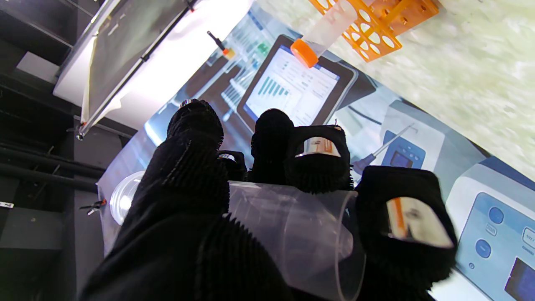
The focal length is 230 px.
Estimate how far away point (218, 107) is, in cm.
96.6
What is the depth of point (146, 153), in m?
1.060
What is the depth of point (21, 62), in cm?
281.0
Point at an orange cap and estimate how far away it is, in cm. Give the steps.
Pixel: (301, 50)
Opposite edges: (293, 42), (315, 64)
Apparent size = √((315 - 293)² + (64 - 42)²) = 31 px
Physical size ≈ 3.3 cm
Depth = focal length · physical size / apparent size = 230 · 3.3 / 31 = 24.5 cm
